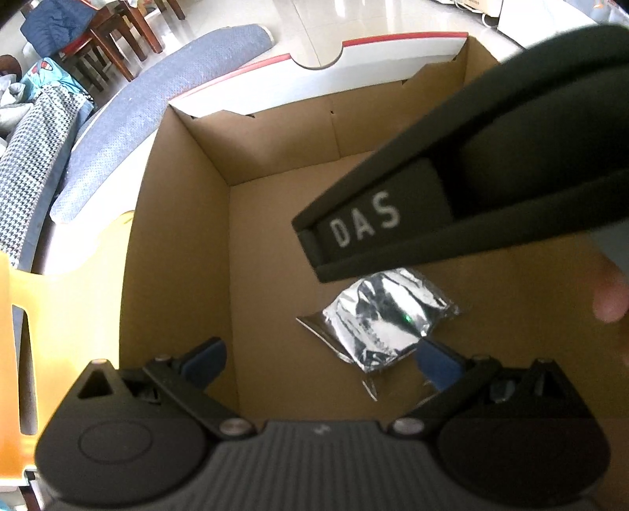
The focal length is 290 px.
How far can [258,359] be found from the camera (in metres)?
0.21

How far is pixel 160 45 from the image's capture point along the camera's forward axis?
3.823ft

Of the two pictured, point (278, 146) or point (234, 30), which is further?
point (234, 30)

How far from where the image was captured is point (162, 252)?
0.492 ft

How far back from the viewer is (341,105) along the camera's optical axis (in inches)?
7.93

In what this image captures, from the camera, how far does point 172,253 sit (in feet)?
0.53

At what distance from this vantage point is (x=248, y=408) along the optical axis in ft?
0.64

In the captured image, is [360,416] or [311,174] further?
[311,174]

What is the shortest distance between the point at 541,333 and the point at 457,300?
7.0 centimetres

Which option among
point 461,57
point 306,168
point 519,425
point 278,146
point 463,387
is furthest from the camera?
point 306,168

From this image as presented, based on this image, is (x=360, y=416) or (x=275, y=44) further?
(x=275, y=44)

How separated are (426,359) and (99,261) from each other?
14.24 inches

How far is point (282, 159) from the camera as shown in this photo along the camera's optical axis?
249mm

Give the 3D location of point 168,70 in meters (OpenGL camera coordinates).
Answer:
(-0.580, 0.762, -0.798)

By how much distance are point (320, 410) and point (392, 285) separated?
0.10 metres

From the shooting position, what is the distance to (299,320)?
20.6 centimetres

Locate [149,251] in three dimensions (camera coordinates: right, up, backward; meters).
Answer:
(-0.093, 0.011, -0.138)

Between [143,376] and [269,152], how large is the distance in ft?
0.69

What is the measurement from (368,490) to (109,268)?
0.35m

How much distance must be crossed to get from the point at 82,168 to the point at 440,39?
1075mm

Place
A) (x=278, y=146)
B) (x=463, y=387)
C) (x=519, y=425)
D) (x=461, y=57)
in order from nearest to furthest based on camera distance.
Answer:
(x=519, y=425), (x=463, y=387), (x=461, y=57), (x=278, y=146)

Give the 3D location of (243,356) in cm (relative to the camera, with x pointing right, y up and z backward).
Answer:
(-6.0, -6.5, -21.1)

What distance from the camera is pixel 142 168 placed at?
728 mm
